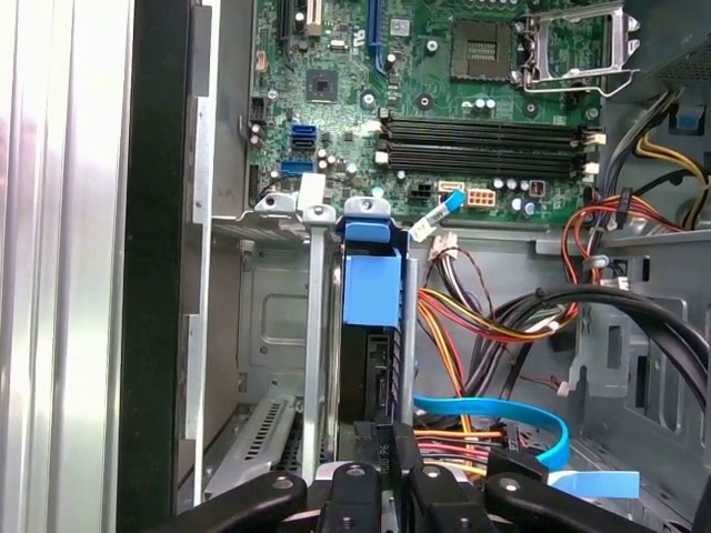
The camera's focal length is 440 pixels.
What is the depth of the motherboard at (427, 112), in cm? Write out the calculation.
Real size ≈ 24.5 cm
Edges: (250, 112), (599, 112)
Size in the image = 599 − 250 = 349 px
Distance from the camera = focal length × real size ÷ size in the image = 440 × 24.5 ÷ 349 = 30.9 cm
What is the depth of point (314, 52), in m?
0.31
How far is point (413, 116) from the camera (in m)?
0.31
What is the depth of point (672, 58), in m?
0.26
